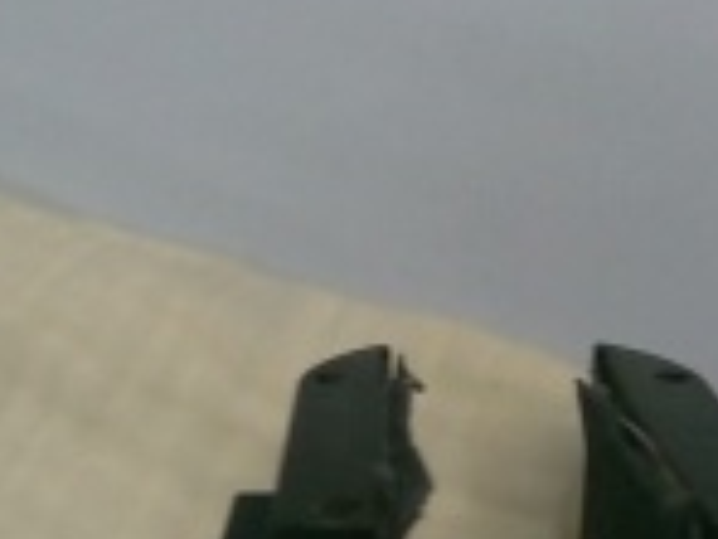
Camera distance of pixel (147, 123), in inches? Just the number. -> 7.0
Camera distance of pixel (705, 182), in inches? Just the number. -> 5.9
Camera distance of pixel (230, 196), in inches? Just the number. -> 6.5
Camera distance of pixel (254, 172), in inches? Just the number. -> 6.6
